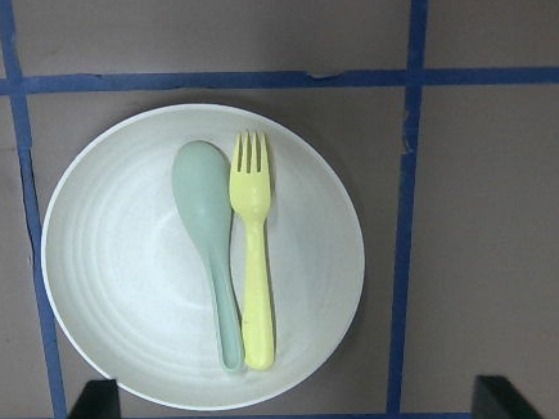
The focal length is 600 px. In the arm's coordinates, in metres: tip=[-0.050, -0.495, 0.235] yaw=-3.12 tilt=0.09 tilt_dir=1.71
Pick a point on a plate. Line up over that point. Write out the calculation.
Plate: at (126, 279)
Where the gripper would land: (274, 200)
Error right in the image ≈ -0.098 m
Error up in the image ≈ -0.054 m
Image right, in the arm's axes = (cos(yaw), sin(yaw)) = (cos(-3.12), sin(-3.12)) = (-1.000, -0.022)
Image up, in the arm's axes = (-sin(yaw), cos(yaw)) = (0.022, -1.000)
Move = error right × image right + error up × image up = -0.098 × (-1.000, -0.022) + (-0.054) × (0.022, -1.000) = (0.097, 0.056) m
New position = tip + move = (-0.050, -0.495) + (0.097, 0.056) = (0.047, -0.439) m
Distance to move = √(0.097² + 0.056²) = 0.112 m
Lined up before the move (within 0.02 m)? 0.112 ≥ 0.02, so no
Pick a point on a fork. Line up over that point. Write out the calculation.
Fork: at (251, 165)
Where the gripper would land: (274, 200)
Error right in the image ≈ -0.014 m
Error up in the image ≈ 0.023 m
Image right, in the arm's axes = (cos(yaw), sin(yaw)) = (cos(-3.12), sin(-3.12)) = (-1.000, -0.022)
Image up, in the arm's axes = (-sin(yaw), cos(yaw)) = (0.022, -1.000)
Move = error right × image right + error up × image up = -0.014 × (-1.000, -0.022) + 0.023 × (0.022, -1.000) = (0.015, -0.023) m
New position = tip + move = (-0.050, -0.495) + (0.015, -0.023) = (-0.035, -0.518) m
Distance to move = √(0.015² + (-0.023)²) = 0.027 m
Lined up before the move (within 0.02 m)? 0.027 ≥ 0.02, so no
